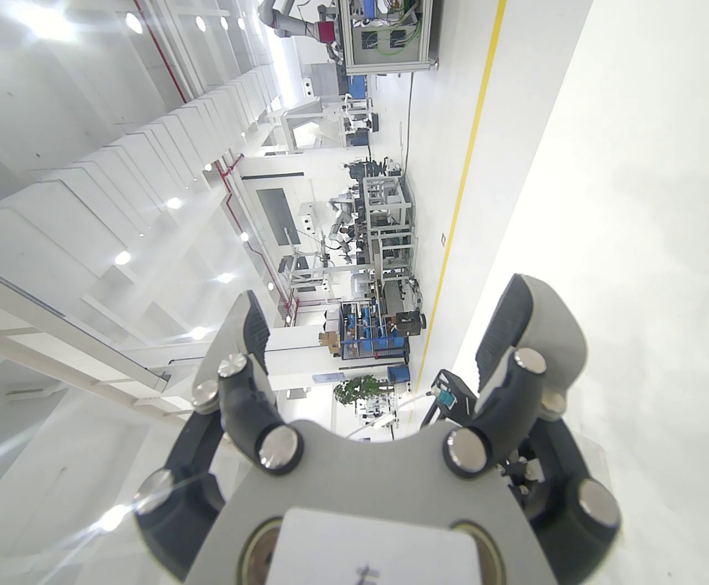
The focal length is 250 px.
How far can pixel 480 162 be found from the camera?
1832mm

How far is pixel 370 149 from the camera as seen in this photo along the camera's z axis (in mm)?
6674

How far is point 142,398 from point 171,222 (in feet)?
9.796

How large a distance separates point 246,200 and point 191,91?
113.38 inches

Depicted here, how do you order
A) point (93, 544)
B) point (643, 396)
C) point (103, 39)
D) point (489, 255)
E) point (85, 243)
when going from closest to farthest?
1. point (643, 396)
2. point (489, 255)
3. point (85, 243)
4. point (103, 39)
5. point (93, 544)

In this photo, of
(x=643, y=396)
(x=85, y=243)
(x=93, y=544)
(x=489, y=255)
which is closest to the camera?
(x=643, y=396)

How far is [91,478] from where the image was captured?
351.6 cm

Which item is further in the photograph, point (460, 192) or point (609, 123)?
point (460, 192)

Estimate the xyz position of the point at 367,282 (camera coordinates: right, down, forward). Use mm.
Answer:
(-166, 169, 4861)

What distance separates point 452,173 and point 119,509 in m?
6.474

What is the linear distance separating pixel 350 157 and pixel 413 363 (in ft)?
17.093

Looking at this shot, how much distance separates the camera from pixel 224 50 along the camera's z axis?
153.32 inches

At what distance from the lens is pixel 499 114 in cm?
156.0

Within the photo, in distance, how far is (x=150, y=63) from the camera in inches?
117.88

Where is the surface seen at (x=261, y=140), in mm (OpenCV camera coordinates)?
(-2808, -3272, 6026)

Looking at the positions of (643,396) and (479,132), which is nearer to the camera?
(643,396)

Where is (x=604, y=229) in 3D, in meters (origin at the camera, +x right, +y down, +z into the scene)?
(0.222, -0.043, 0.240)

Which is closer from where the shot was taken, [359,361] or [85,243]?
[85,243]

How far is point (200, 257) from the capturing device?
5019 millimetres

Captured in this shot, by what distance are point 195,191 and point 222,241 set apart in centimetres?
127.5

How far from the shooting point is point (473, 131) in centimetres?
191.2

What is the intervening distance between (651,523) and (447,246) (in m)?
2.607

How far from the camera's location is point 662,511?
0.652 feet
